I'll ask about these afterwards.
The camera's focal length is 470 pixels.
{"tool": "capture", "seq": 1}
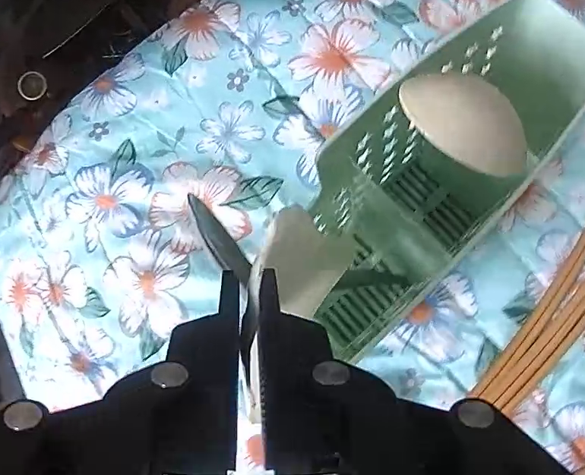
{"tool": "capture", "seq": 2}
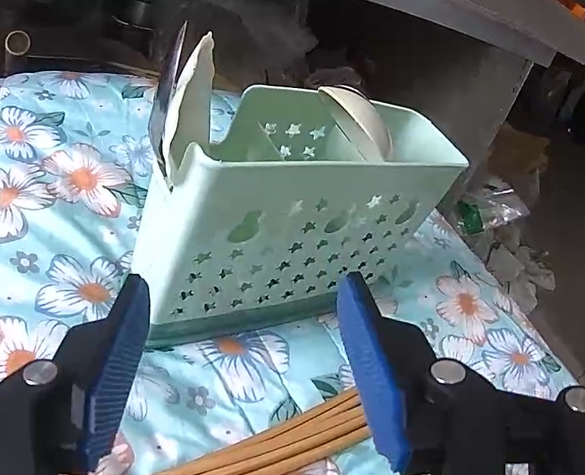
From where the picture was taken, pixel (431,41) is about 0.743 m away.
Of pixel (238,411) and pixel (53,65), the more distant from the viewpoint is pixel (53,65).
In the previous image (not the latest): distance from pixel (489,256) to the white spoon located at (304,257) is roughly 0.181 m
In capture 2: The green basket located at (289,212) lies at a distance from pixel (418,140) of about 0.131 m.
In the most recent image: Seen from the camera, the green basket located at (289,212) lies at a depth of 0.224 m.
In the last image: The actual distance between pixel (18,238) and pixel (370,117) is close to 0.221 m.
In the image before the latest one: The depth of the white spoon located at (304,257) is 0.154 m.
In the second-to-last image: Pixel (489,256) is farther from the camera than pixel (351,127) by 0.110 m.
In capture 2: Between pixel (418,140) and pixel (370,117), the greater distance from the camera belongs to pixel (418,140).
